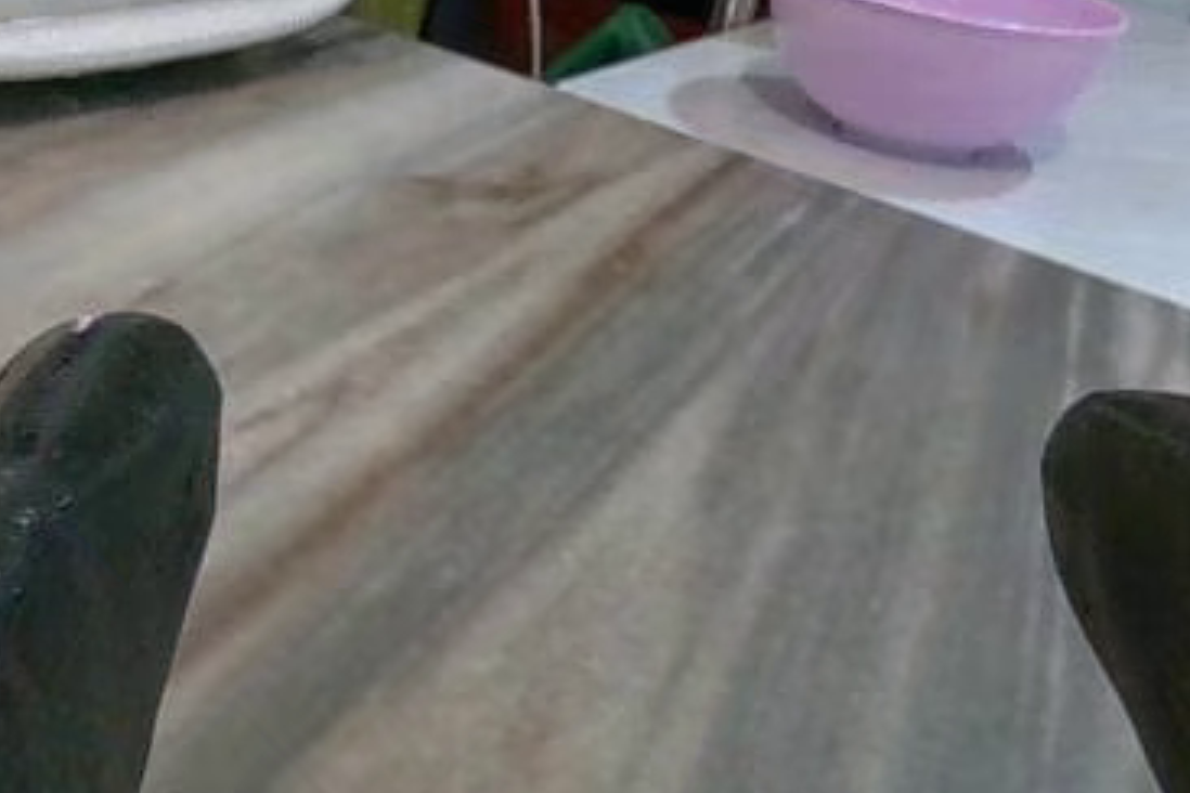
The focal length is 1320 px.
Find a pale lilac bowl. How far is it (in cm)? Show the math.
Location: (931, 50)
Edge pixels: (779, 25), (1094, 77)
Apparent span = √((1094 - 779)² + (77 - 25)²) = 319 px
Physical span ≈ 12.4 cm
Depth = focal length × physical span / apparent span = 1320 × 12.4 / 319 = 51.3 cm
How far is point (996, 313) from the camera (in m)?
0.39
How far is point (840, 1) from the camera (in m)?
0.50
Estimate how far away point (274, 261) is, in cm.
34.6
